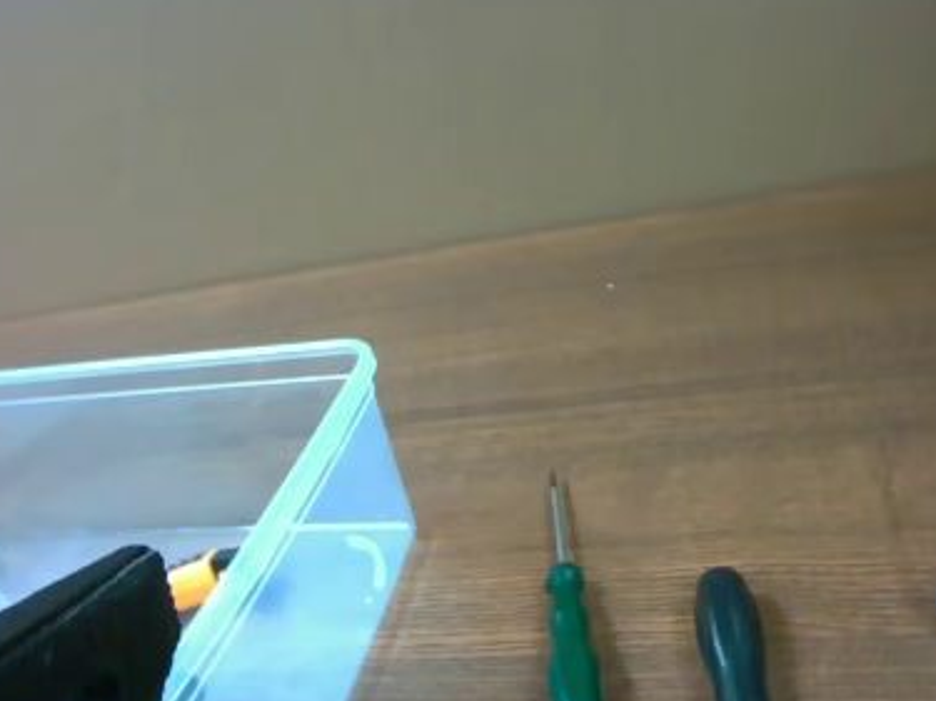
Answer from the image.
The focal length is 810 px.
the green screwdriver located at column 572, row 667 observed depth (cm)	28.0
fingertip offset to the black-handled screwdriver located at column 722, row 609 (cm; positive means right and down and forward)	[5.3, 14.9, 14.2]
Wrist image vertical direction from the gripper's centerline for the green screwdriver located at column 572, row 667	down
